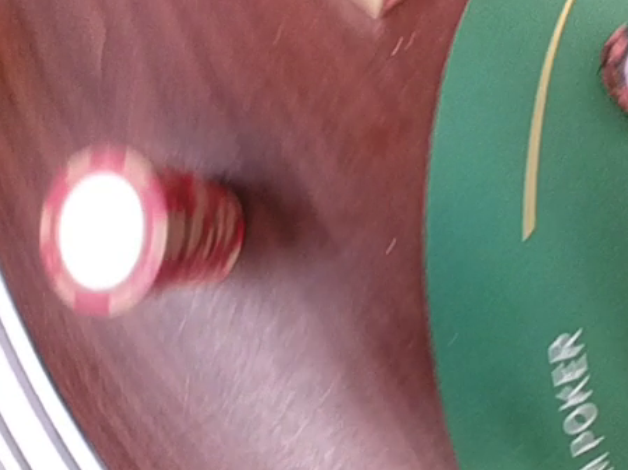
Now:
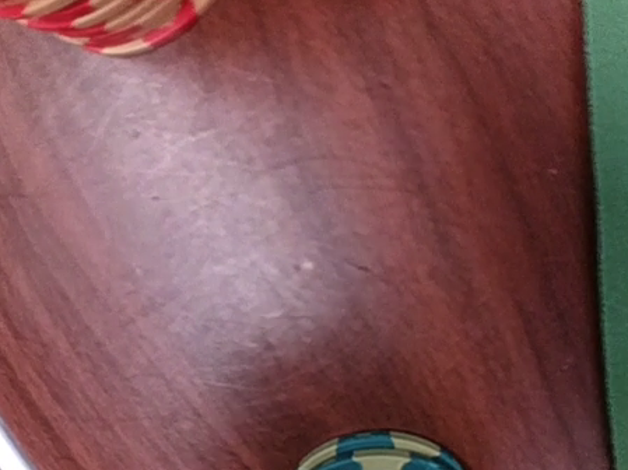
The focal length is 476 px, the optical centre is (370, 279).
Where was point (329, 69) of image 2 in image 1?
[295, 302]
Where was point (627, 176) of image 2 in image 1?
[452, 344]
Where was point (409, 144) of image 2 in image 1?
[335, 338]
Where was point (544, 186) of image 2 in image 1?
[406, 353]
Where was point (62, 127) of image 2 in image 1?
[159, 322]
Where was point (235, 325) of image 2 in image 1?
[257, 425]
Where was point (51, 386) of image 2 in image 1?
[151, 457]
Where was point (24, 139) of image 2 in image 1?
[135, 325]
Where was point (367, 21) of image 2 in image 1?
[312, 276]
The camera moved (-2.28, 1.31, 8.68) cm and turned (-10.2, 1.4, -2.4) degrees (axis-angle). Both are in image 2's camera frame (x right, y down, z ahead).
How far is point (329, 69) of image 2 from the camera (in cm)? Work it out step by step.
Same point in image 1: (295, 302)
Lens distortion: too large to triangulate
Depth by eye ~ 7.4 cm
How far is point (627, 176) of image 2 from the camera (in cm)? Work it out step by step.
Same point in image 1: (452, 344)
Lens distortion: too large to triangulate
Depth by eye ~ 7.6 cm
